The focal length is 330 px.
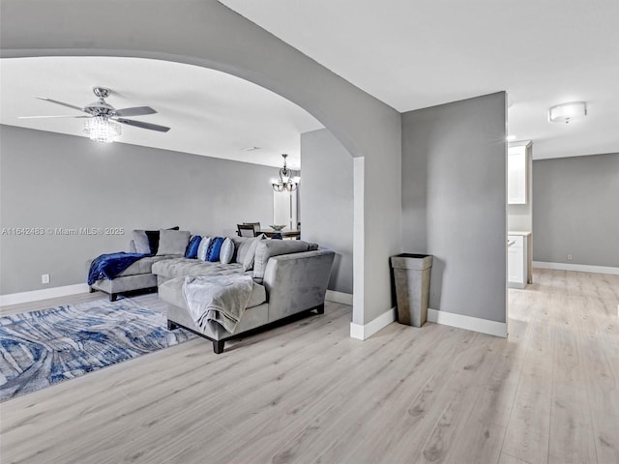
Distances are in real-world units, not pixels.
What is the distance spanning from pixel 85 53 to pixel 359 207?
2.42 m

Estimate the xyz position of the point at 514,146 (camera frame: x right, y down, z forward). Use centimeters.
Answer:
(345, -144, 552)

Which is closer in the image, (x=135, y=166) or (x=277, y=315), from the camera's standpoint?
(x=277, y=315)

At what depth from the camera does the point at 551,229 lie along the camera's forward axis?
7078 mm

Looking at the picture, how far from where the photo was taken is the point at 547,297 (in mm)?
4801

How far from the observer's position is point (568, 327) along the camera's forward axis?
139 inches

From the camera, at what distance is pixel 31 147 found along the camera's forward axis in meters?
4.87

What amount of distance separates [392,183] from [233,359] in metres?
2.49

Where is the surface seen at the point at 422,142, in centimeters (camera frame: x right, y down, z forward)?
(130, -103, 377)

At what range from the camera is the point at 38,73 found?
2.96 m

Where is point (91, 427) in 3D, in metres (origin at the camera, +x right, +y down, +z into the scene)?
(-1.28, 1.15, 1.92)

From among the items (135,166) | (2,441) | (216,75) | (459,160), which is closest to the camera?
(2,441)

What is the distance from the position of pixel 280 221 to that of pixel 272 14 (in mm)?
7234

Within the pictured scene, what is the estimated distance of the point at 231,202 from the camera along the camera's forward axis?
772 centimetres

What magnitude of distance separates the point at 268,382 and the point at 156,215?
4.88 meters

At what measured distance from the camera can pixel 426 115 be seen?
3.74 metres

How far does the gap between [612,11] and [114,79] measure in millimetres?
3799

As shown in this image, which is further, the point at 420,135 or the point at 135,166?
the point at 135,166

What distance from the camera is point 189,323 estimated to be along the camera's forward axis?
127 inches

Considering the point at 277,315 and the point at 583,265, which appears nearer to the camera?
the point at 277,315

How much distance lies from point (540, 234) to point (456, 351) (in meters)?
5.76

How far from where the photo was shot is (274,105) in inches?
149

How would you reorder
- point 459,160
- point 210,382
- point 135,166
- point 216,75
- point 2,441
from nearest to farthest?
point 2,441, point 210,382, point 216,75, point 459,160, point 135,166
